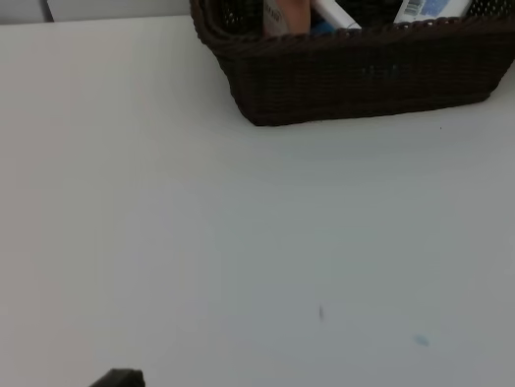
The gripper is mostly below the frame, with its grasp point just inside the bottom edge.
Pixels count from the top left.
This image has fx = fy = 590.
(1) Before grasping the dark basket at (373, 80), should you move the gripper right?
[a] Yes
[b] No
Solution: [a] Yes
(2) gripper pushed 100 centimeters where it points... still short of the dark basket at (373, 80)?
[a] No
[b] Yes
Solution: [a] No
